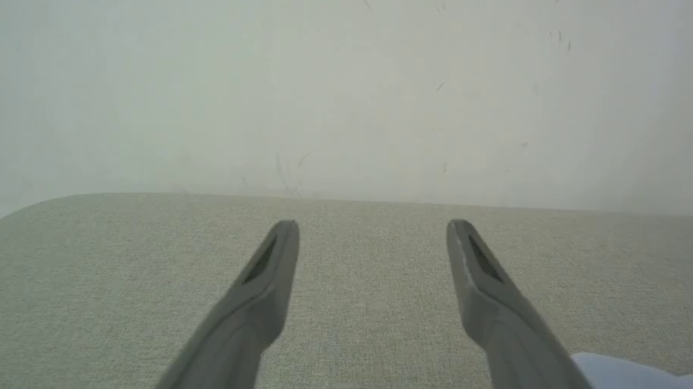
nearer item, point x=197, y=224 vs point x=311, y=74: Point x=197, y=224.
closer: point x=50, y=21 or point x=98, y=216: Point x=98, y=216.
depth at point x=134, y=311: 29 cm.
